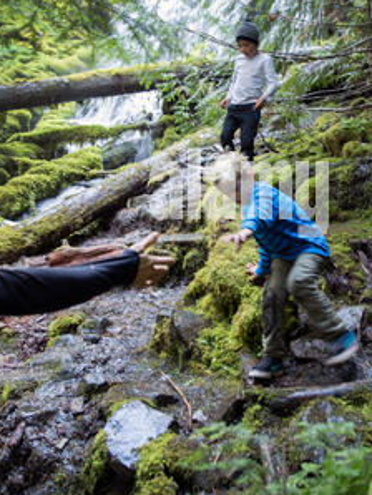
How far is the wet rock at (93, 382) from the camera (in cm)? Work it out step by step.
Edge pixels: (77, 391), (107, 378)
True size ≈ 28.9 cm
Size in the image = sqrt((107 - 77)^2 + (391 - 378)^2) = 33 px
Focal length ≈ 420 px
Depth = focal length * true size / size in the image = 420 * 28.9 / 33 = 367.8 cm
